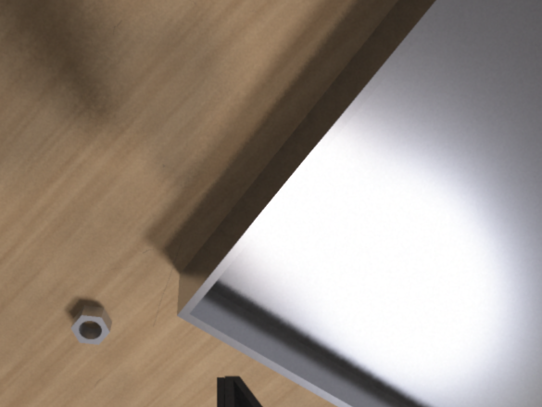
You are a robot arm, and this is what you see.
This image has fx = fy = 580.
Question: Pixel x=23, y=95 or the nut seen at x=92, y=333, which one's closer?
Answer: Pixel x=23, y=95.

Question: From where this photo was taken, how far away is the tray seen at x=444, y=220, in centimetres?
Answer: Around 21.7 centimetres.

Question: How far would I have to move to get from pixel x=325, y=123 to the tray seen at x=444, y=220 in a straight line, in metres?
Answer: Around 0.068 metres.

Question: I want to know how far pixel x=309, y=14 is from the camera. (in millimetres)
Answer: Around 184 millimetres.

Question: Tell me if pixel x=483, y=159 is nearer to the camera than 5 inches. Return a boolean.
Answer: False

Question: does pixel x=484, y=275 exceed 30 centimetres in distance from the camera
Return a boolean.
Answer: False

